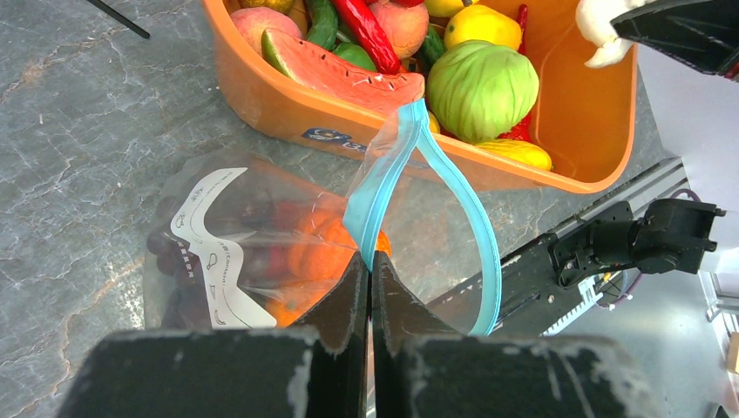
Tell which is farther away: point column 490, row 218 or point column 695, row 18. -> Point column 490, row 218
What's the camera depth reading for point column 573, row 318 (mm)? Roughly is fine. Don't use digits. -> Five hundred forty-two millimetres
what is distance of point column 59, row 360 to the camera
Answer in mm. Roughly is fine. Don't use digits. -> Two hundred eighty-eight millimetres
